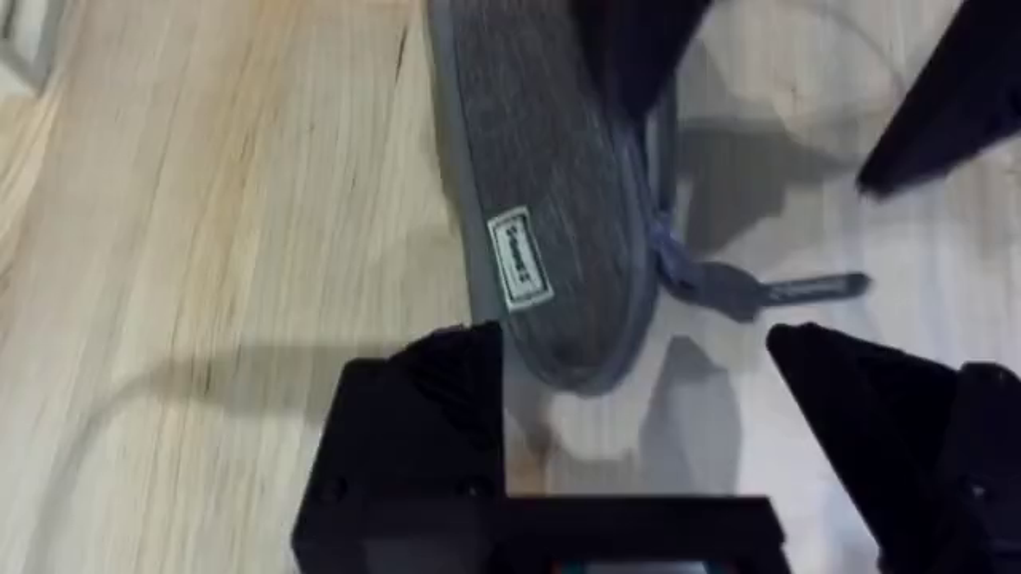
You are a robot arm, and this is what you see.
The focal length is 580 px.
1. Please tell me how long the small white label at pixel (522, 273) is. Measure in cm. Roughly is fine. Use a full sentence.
The true length of the small white label at pixel (522, 273), not its pixel size, is 4 cm.
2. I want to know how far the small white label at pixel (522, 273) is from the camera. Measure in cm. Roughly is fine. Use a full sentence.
The distance from the camera to the small white label at pixel (522, 273) is 22 cm.
